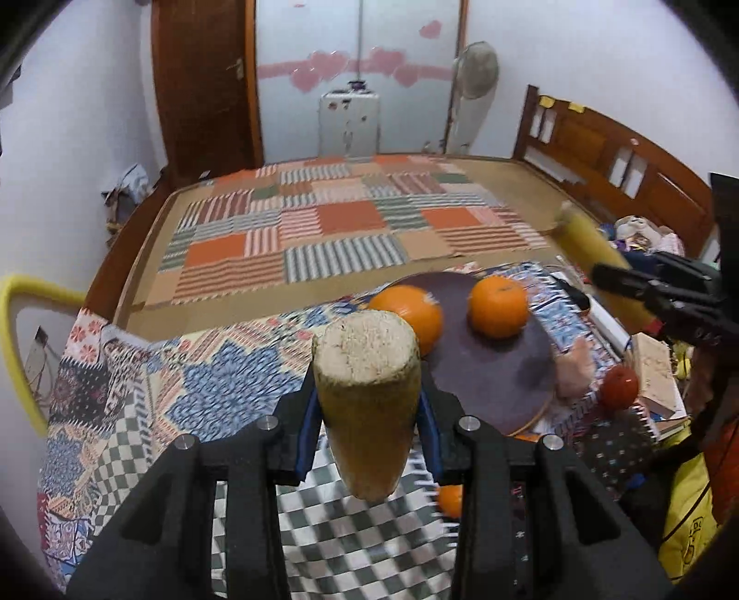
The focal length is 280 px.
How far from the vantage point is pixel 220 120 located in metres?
1.865

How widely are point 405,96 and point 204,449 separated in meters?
2.275

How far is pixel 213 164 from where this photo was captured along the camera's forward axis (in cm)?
213.3

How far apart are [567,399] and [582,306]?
1.019 feet

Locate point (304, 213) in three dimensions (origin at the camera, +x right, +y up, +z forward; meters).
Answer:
(-0.199, 0.255, 0.818)

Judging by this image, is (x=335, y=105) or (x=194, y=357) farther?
(x=335, y=105)

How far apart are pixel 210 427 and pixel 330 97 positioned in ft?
5.606

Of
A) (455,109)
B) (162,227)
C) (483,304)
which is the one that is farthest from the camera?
(455,109)

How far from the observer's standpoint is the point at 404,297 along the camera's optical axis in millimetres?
231

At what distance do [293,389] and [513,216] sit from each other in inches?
37.09

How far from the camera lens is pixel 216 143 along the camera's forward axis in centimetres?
200.2

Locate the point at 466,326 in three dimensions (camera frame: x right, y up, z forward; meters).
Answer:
(0.100, -0.030, 0.282)

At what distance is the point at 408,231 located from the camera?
29.98 inches

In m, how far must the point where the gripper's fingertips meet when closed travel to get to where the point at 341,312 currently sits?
0.181

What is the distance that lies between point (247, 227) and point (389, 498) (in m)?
0.783

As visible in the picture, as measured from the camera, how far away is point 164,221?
0.807 metres

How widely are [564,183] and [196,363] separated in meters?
1.676

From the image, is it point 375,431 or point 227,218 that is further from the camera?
point 227,218

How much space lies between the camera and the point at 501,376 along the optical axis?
240 millimetres

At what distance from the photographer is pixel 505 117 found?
144.4 centimetres

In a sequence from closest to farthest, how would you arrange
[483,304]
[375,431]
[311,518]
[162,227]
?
[375,431]
[311,518]
[483,304]
[162,227]

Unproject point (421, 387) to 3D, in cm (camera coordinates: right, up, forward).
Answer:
(1.9, -3.3, 10.0)

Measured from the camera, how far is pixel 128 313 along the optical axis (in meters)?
0.516

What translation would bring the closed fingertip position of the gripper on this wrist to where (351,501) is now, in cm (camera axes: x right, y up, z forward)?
(-1.3, -11.7, 4.1)

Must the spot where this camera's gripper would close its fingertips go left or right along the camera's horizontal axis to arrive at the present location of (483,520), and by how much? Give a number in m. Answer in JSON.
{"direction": "right", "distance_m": 0.025}

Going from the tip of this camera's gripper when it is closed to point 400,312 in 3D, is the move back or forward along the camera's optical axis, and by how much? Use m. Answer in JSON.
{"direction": "forward", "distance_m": 0.091}

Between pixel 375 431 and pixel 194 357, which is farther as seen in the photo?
pixel 194 357
